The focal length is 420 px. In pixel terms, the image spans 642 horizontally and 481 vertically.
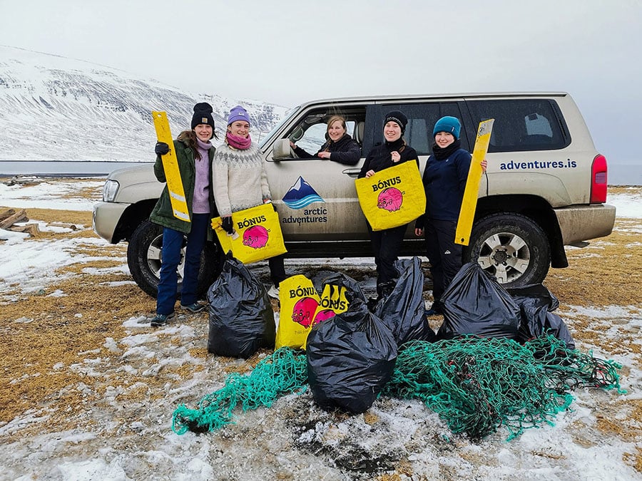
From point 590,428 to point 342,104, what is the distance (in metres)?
3.29

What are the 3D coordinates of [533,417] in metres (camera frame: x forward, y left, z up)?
(2.18, -1.10, -0.92)

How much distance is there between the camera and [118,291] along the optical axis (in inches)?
184

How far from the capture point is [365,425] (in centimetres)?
217

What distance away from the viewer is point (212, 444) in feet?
6.70

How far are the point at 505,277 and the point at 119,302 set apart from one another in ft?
12.6

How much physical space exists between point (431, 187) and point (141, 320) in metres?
2.82

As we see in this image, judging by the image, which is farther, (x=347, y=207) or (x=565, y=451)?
(x=347, y=207)

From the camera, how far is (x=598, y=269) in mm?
5504

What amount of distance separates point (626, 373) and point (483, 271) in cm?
106

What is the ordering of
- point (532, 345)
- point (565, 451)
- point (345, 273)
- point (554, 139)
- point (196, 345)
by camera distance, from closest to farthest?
point (565, 451), point (532, 345), point (196, 345), point (554, 139), point (345, 273)

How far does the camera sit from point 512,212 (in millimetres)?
3934

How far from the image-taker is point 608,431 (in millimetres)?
2082

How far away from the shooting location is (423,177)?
12.0 ft

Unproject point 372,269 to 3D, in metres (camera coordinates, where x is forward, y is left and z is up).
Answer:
(5.81, -0.71, -0.41)

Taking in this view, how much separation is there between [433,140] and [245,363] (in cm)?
269

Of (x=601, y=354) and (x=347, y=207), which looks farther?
(x=347, y=207)

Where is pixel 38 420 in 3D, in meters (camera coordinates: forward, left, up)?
(2.27, 1.53, -0.98)

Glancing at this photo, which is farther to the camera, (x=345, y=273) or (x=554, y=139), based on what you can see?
(x=345, y=273)

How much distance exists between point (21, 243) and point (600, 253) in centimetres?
976

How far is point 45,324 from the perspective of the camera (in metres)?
3.69

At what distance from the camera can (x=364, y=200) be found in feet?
12.2

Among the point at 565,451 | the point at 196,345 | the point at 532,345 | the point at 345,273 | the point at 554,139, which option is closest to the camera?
the point at 565,451
